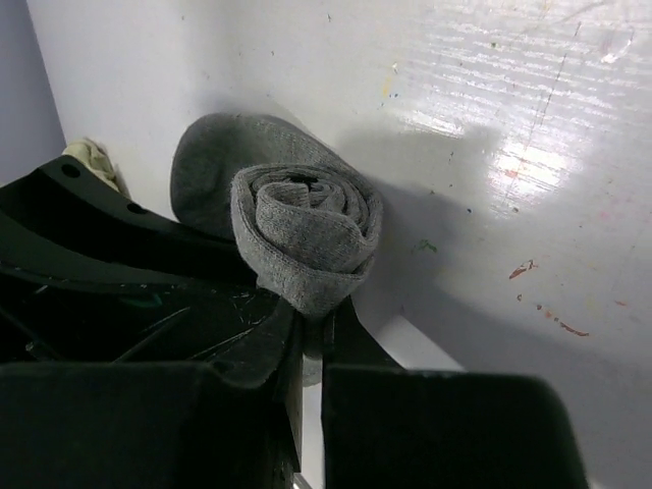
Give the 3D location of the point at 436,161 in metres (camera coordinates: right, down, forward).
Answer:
(0.030, -0.024, 0.117)

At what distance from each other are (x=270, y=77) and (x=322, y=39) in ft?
0.118

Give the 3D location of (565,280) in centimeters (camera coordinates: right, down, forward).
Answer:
(5.8, 1.0, 9.9)

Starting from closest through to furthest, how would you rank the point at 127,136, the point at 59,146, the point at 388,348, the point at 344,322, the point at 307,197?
the point at 344,322, the point at 307,197, the point at 388,348, the point at 127,136, the point at 59,146

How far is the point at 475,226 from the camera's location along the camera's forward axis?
114 millimetres

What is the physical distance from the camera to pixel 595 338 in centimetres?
9.8

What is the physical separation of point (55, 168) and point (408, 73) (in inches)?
6.18

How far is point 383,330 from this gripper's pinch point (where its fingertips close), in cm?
3.1

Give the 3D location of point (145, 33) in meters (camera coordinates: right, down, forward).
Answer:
(-0.115, -0.128, 0.242)

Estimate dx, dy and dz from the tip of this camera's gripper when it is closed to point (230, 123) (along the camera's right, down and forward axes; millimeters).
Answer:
(-39, -70, 23)

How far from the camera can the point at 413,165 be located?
0.406 feet

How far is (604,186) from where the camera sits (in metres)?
0.087

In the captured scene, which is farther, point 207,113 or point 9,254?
point 207,113

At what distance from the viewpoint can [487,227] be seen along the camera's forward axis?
11.1 cm

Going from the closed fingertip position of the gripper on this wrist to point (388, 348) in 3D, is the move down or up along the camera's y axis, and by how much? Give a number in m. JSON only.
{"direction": "down", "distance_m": 0.024}

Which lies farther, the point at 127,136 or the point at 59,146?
the point at 59,146

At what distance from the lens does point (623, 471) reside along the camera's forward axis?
0.103 metres

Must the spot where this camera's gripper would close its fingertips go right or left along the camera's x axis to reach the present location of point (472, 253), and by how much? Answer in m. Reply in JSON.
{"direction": "right", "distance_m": 0.046}

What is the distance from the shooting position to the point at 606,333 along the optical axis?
3.77 inches

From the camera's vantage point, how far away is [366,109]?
131mm

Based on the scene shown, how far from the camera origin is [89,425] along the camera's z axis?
32mm

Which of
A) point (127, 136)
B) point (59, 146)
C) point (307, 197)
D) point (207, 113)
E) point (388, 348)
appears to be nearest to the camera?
point (307, 197)

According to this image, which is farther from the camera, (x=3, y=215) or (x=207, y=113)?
(x=207, y=113)

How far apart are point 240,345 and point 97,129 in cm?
40.1

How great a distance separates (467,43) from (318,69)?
5.8 centimetres

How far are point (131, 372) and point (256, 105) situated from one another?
0.160 m

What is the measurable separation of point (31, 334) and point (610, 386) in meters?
0.188
